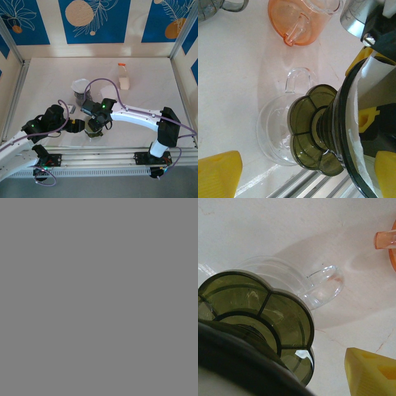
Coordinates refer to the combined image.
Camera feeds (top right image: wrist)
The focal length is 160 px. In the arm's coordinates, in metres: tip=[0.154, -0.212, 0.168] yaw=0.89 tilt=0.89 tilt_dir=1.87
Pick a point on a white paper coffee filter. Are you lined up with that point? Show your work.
White paper coffee filter: at (384, 82)
Where the gripper would land if lowered vertically: (244, 149)
Gap right in the picture ≈ 0.062 m
Gap up in the picture ≈ 0.054 m
Picture right, in the arm's axes = (cos(yaw), sin(yaw)) = (cos(0.89), sin(0.89)) = (0.629, 0.777)
Picture up, in the arm's axes = (-sin(yaw), cos(yaw)) = (-0.777, 0.629)
Move = gap right × picture right + gap up × picture up = 0.062 × (0.629, 0.777) + 0.054 × (-0.777, 0.629) = (-0.003, 0.082) m
Target = tip + move = (0.154, -0.212) + (-0.003, 0.082) = (0.151, -0.130) m
Distance to move = √((-0.003)² + 0.082²) = 0.082 m
Lined up (within 0.02 m)? 0.082 ≥ 0.02, so no
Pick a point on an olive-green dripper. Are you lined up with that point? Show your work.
Olive-green dripper: at (313, 136)
Where the gripper would land if lowered vertically: (244, 149)
Gap right in the picture ≈ 0.041 m
Gap up in the picture ≈ 0.014 m
Picture right, in the arm's axes = (cos(yaw), sin(yaw)) = (cos(0.89), sin(0.89)) = (0.629, 0.777)
Picture up, in the arm's axes = (-sin(yaw), cos(yaw)) = (-0.777, 0.629)
Move = gap right × picture right + gap up × picture up = 0.041 × (0.629, 0.777) + 0.014 × (-0.777, 0.629) = (0.015, 0.041) m
Target = tip + move = (0.154, -0.212) + (0.015, 0.041) = (0.169, -0.171) m
Distance to move = √(0.015² + 0.041²) = 0.044 m
Lined up (within 0.02 m)? 0.044 ≥ 0.02, so no
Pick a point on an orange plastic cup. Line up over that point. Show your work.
Orange plastic cup: at (301, 20)
Where the gripper would land if lowered vertically: (244, 149)
Gap right in the picture ≈ 0.044 m
Gap up in the picture ≈ 0.168 m
Picture right, in the arm's axes = (cos(yaw), sin(yaw)) = (cos(0.89), sin(0.89)) = (0.629, 0.777)
Picture up, in the arm's axes = (-sin(yaw), cos(yaw)) = (-0.777, 0.629)
Move = gap right × picture right + gap up × picture up = 0.044 × (0.629, 0.777) + 0.168 × (-0.777, 0.629) = (-0.103, 0.140) m
Target = tip + move = (0.154, -0.212) + (-0.103, 0.140) = (0.051, -0.072) m
Distance to move = √((-0.103)² + 0.140²) = 0.174 m
Lined up to begin with (within 0.02 m)? 0.174 ≥ 0.02, so no
